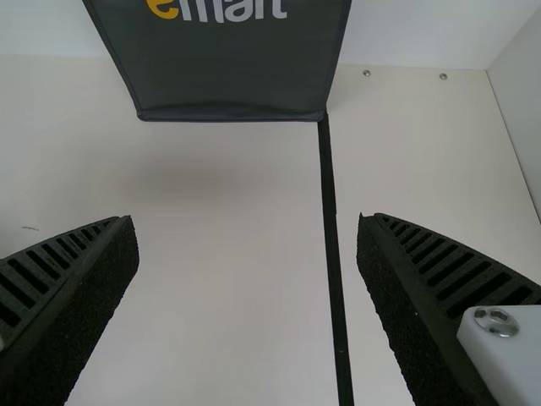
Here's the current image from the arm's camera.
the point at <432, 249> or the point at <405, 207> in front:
The point at <432, 249>.
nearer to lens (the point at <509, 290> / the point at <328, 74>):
The point at <509, 290>.
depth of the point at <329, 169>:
0.50 metres.
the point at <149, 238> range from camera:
0.44 metres.
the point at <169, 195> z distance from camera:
0.47 metres.
